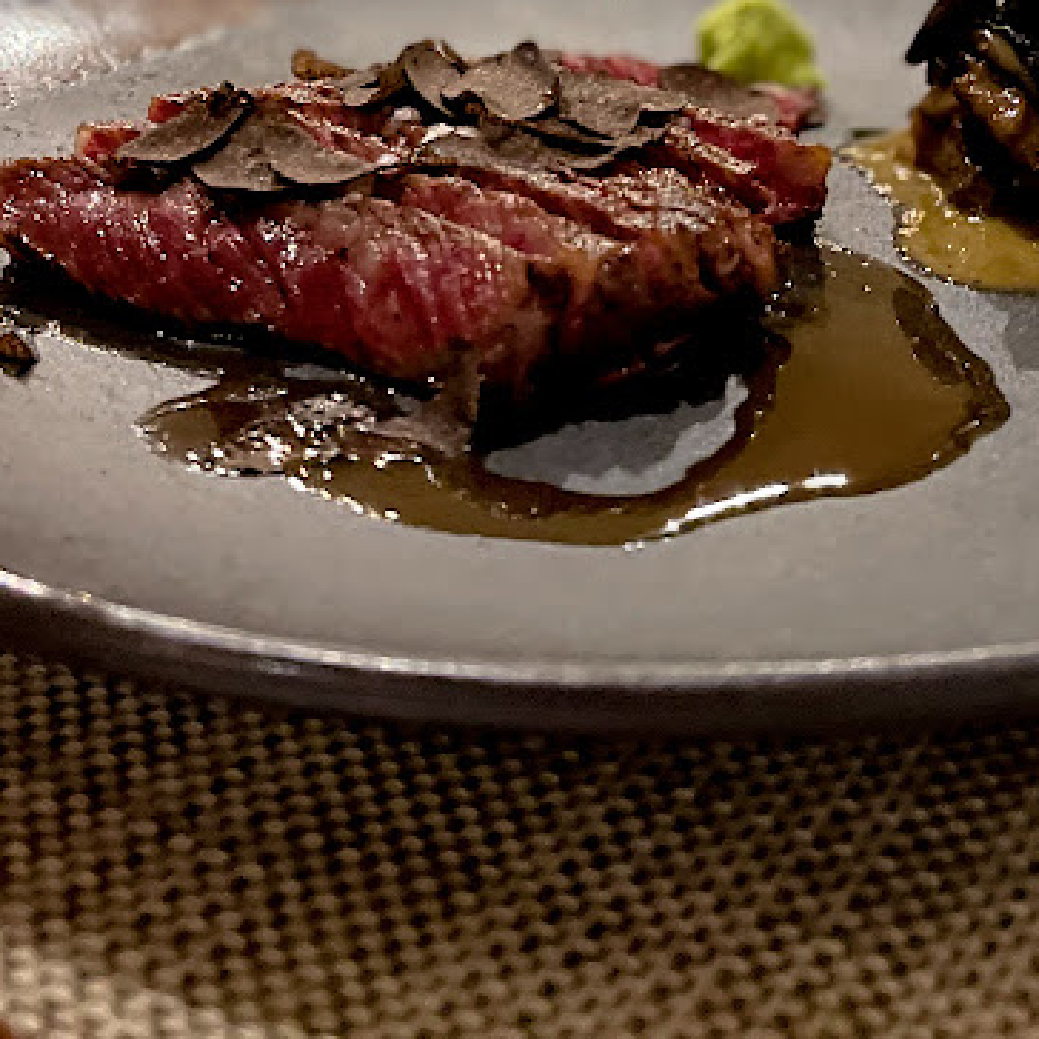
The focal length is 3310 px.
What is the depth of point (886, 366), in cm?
43.6
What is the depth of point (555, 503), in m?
0.401
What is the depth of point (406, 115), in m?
0.463
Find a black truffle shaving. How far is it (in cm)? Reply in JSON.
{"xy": [189, 129], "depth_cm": 45.3}
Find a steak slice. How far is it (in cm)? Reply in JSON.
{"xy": [423, 229], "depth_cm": 43.1}
